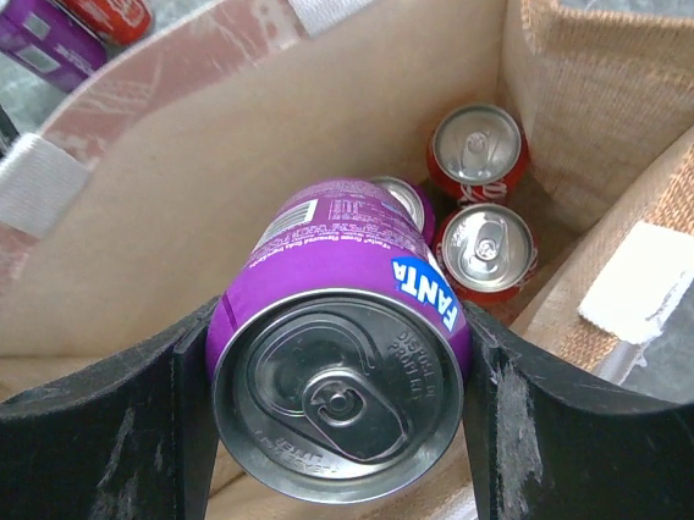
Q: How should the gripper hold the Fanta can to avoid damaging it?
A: Grip its sides gently, without crushing
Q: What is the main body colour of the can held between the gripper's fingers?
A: Purple
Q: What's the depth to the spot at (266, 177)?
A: 0.289 m
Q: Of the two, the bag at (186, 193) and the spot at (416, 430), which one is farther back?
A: The bag at (186, 193)
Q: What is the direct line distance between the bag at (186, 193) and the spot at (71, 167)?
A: 0.061 m
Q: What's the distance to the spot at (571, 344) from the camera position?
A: 0.156 m
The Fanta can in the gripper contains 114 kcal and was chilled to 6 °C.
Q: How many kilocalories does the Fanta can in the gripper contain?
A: The Fanta can contains 114 kcal.
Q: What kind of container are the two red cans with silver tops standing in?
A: A tan woven bag
